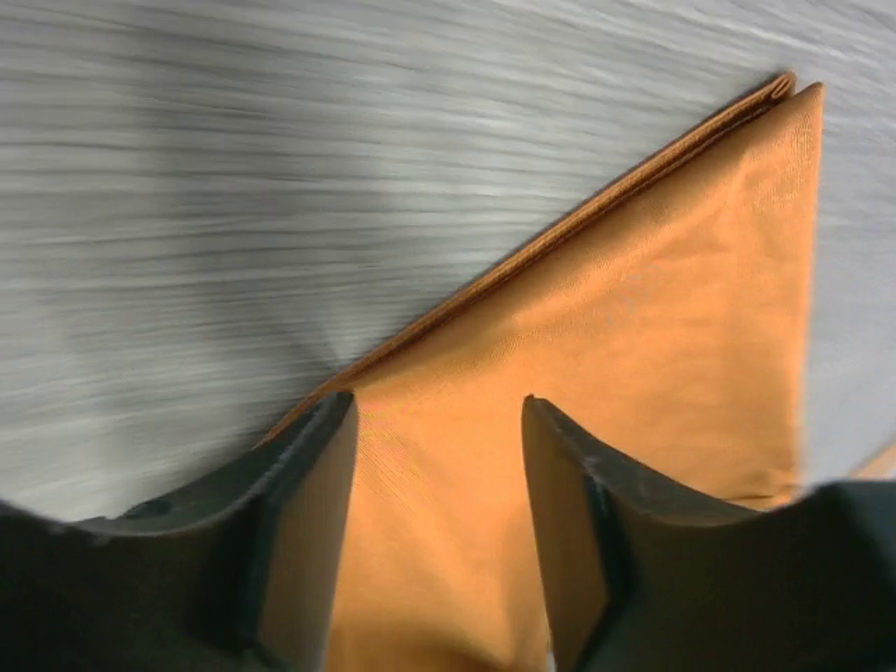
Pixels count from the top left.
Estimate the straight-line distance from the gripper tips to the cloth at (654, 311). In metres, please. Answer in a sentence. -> The cloth at (654, 311) sits 0.091 m from the gripper's fingertips.
